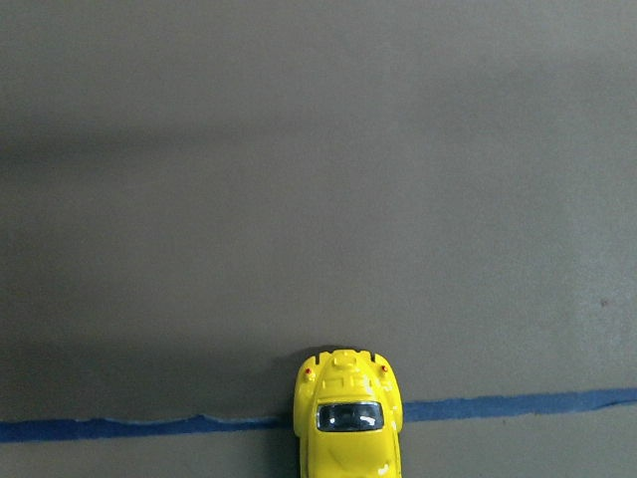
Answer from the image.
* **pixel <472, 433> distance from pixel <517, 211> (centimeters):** 10.6
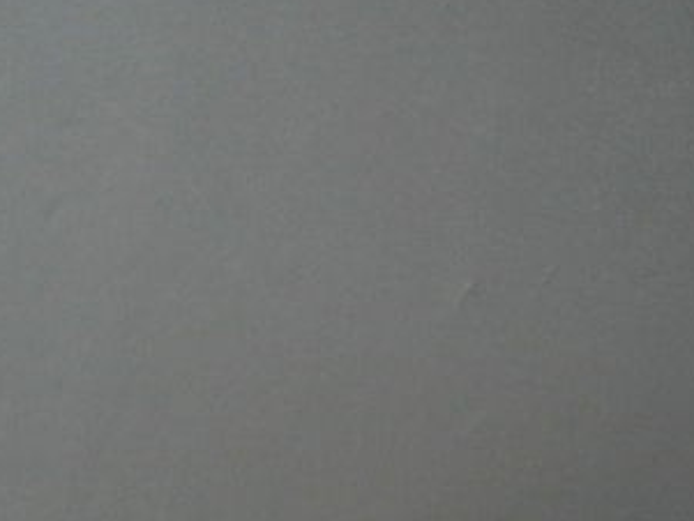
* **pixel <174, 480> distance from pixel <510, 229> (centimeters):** 10.3
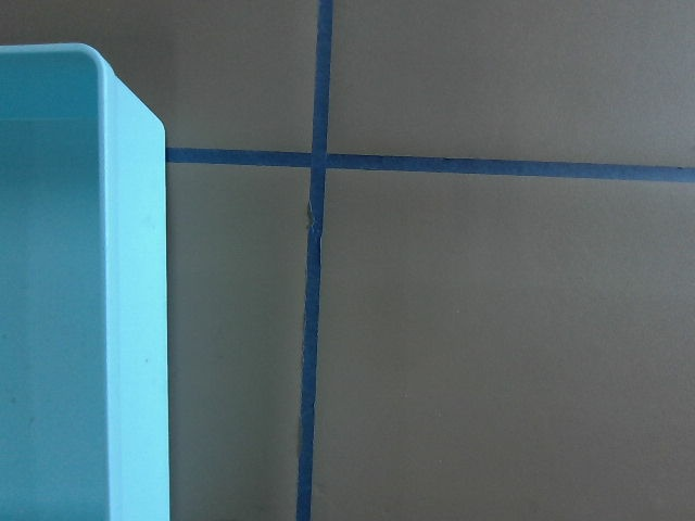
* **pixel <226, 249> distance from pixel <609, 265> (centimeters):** 26.5
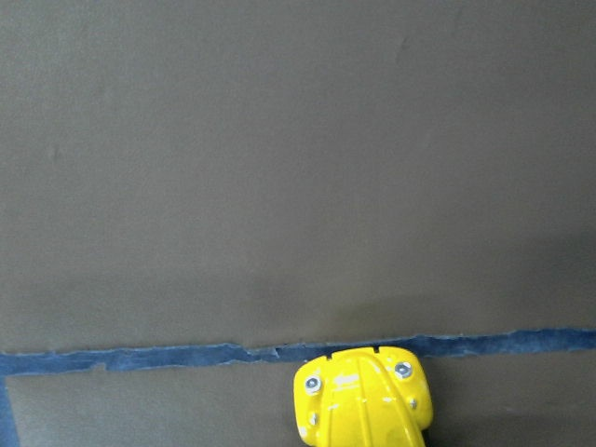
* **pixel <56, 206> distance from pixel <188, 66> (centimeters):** 7.1
